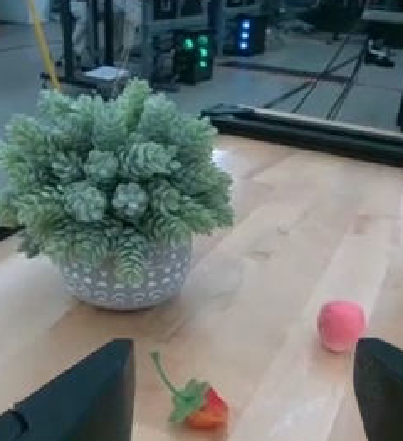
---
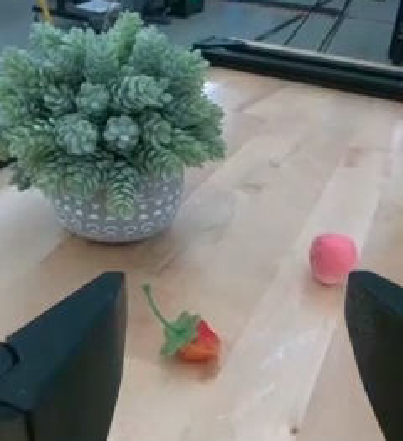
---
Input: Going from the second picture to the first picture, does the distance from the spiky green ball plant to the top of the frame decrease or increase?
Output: increase
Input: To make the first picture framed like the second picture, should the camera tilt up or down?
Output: down
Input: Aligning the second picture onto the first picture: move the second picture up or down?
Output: down
